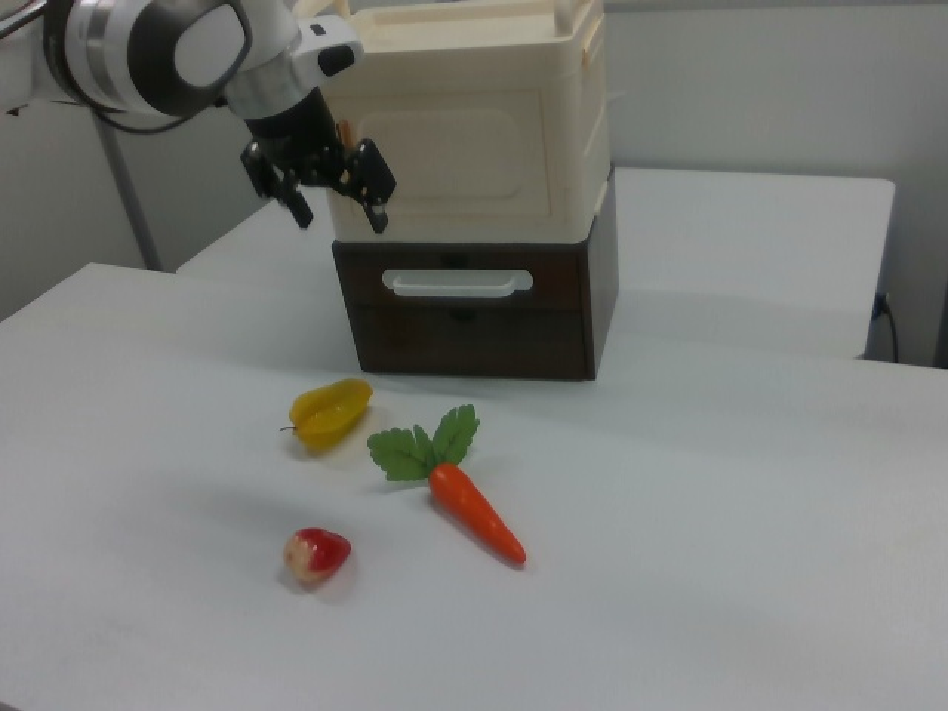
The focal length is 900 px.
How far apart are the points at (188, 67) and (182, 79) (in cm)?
1.0
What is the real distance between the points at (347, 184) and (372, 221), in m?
0.05
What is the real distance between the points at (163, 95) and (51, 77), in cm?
11.1
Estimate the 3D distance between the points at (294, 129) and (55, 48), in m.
0.20
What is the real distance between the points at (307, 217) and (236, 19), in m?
0.29
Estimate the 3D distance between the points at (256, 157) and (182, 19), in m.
0.24
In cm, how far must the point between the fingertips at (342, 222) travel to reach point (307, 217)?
4.3
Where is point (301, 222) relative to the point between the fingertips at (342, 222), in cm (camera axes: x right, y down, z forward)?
-4.5, -0.1, 0.5
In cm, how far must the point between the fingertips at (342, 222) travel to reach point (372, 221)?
5.1
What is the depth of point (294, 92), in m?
0.79
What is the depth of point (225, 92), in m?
0.79
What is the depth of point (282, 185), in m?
0.90
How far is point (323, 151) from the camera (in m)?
0.85
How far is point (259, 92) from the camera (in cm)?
77.5
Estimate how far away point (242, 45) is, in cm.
70.9
